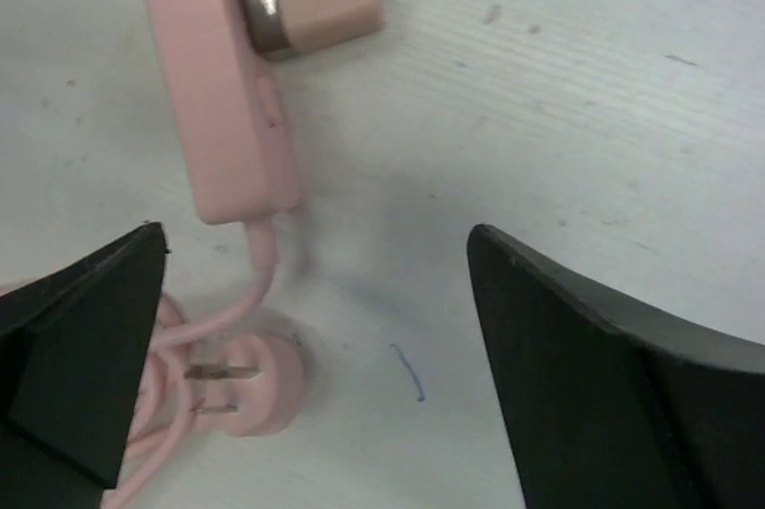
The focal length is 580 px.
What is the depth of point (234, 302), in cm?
20.9
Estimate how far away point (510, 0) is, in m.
0.200
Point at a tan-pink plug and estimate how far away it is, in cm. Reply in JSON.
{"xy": [256, 385], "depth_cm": 20.7}
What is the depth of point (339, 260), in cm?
22.0
